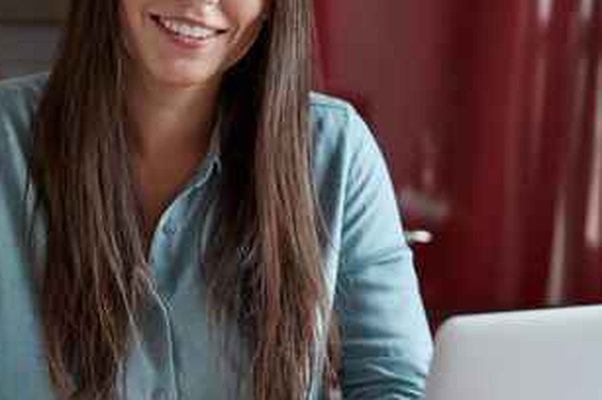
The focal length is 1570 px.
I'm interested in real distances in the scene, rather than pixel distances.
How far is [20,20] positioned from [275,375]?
6.98 ft

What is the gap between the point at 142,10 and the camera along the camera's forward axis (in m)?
1.67

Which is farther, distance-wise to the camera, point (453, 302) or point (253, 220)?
point (453, 302)

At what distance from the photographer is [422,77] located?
2.87 meters

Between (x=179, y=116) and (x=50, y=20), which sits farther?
(x=50, y=20)

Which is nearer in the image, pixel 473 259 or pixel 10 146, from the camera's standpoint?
pixel 10 146

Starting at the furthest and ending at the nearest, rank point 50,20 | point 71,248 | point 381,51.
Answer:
1. point 50,20
2. point 381,51
3. point 71,248

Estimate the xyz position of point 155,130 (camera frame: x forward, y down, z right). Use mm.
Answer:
(1778, -78, -164)

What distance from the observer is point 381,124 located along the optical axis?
9.42ft

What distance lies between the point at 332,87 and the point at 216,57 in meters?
1.20

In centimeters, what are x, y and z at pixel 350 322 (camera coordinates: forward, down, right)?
(179, 14, 6)

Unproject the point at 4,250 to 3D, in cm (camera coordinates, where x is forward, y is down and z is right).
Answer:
(166, 5, -31)

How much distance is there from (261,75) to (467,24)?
3.93ft

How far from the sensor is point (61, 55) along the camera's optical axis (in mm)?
1705

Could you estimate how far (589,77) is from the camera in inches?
115

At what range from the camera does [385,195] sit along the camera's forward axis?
1844 millimetres

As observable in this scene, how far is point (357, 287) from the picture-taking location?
179 cm

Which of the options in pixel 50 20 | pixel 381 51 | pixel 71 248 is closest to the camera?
pixel 71 248

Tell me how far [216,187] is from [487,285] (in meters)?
1.28

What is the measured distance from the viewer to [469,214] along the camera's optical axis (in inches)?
115

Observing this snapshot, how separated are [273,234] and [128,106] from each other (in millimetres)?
232

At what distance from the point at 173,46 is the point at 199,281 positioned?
26 centimetres

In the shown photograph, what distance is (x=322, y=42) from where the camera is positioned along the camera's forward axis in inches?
114
